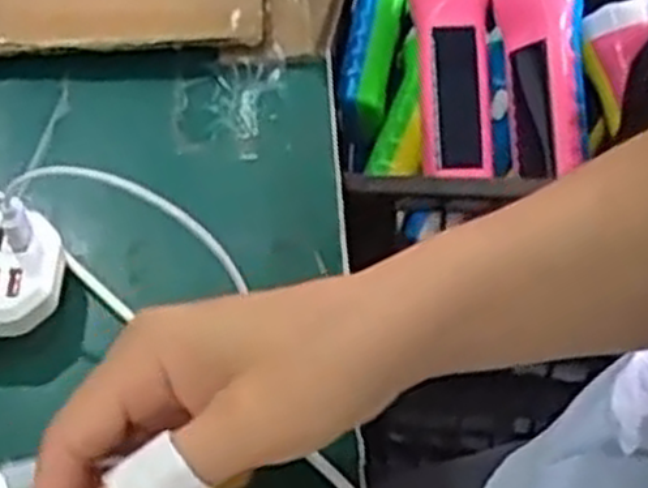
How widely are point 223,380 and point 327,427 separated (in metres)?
0.034

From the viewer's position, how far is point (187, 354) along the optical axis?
304 millimetres

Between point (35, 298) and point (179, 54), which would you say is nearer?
point (35, 298)

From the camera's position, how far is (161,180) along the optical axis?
0.470m

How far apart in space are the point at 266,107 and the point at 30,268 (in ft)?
0.461

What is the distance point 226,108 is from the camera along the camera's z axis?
484mm

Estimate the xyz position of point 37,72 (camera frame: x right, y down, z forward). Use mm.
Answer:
(-136, -81, 493)

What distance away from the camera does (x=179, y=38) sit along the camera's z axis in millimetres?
488

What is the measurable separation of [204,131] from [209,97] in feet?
0.056

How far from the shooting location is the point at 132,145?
1.578 feet

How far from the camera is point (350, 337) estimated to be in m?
0.314

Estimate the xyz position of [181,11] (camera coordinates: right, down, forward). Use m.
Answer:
(-0.068, -0.111, 0.496)

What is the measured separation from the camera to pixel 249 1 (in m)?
0.497

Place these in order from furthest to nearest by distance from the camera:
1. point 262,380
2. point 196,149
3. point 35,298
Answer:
point 196,149, point 35,298, point 262,380

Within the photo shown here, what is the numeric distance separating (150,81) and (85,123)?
3.6 cm

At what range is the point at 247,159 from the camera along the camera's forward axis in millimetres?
477

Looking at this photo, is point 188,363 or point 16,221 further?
point 16,221

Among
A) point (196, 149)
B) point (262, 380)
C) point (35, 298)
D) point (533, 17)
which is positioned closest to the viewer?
point (262, 380)

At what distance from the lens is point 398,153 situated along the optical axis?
634 mm

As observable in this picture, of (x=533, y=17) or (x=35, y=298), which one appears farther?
(x=533, y=17)

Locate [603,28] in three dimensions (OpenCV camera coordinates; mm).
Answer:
(168, -130, 628)

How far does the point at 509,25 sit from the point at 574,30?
0.039 m
